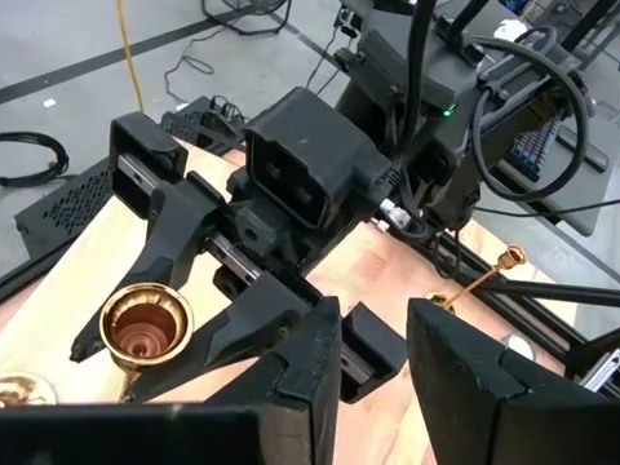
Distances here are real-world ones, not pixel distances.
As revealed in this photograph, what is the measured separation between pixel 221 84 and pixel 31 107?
810mm

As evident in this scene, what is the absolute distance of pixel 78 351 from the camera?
16.3cm

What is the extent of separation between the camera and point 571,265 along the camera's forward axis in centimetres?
223.6

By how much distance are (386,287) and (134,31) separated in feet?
6.698

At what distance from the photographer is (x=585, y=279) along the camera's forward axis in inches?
86.98

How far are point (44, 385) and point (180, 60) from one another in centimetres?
204.9

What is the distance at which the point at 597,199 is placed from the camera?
0.960 metres

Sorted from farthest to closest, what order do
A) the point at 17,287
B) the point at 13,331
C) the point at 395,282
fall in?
the point at 395,282 > the point at 17,287 > the point at 13,331

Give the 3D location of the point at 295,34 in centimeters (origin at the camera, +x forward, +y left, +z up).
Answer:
(258.3, 8.7, 121.8)

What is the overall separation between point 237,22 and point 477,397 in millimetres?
2712

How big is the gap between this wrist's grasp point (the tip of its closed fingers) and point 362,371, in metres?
0.097

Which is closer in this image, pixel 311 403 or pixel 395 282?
pixel 311 403

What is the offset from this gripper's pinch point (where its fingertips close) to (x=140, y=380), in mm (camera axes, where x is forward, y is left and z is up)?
(50, 79, -35)

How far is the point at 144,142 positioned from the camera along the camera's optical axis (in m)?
0.203

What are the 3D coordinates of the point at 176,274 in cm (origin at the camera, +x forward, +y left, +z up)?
(19.0, 5.9, -1.9)

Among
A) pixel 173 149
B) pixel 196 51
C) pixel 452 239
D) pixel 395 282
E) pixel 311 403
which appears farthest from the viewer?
pixel 196 51

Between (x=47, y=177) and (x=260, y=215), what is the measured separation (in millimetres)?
1552

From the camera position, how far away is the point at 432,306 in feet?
0.315

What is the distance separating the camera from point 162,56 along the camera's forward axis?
2.071m

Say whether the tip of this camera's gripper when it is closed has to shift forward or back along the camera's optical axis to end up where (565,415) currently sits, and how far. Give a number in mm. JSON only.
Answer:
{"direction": "back", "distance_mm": 67}

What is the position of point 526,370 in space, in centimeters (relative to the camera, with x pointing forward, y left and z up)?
(6.3, -3.4, -2.2)

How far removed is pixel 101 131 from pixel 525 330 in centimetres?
165.6

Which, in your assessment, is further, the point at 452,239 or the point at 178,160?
the point at 452,239

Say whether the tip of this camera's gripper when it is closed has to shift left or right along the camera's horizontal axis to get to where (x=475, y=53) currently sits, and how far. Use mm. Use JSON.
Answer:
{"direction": "right", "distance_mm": 75}

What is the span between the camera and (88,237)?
426 mm

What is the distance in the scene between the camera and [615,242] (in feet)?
8.211

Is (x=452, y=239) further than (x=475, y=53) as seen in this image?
Yes
